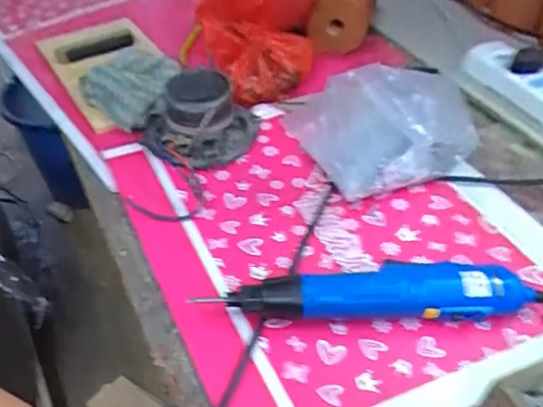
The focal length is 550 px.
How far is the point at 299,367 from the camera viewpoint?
438mm

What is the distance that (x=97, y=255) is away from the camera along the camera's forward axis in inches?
56.91

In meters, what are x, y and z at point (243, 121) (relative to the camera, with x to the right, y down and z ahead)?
(-0.035, -0.097, 0.670)

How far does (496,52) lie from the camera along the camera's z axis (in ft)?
2.599

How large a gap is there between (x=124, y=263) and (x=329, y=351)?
0.215 m

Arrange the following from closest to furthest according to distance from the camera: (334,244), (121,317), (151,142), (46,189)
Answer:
1. (334,244)
2. (151,142)
3. (121,317)
4. (46,189)

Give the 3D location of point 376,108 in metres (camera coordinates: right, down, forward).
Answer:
(0.107, -0.096, 0.592)

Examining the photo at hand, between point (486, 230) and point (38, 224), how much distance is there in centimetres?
130.5

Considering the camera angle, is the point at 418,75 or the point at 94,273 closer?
the point at 418,75

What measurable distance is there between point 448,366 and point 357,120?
0.894ft

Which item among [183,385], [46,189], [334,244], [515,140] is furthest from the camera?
[46,189]

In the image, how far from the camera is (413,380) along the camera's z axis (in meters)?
0.439

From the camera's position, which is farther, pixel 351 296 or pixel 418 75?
pixel 418 75

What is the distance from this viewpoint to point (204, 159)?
627 millimetres

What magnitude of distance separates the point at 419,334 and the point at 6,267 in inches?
22.88

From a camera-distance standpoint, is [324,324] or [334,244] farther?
[334,244]

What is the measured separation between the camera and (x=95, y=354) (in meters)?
1.405

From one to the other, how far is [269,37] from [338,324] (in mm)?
410

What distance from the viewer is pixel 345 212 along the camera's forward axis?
0.582m

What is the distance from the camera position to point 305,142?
0.637m

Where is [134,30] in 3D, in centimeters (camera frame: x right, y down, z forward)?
(-21.4, -26.9, 86.3)

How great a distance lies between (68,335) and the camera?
145.9cm

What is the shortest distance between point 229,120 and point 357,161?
15.4 centimetres
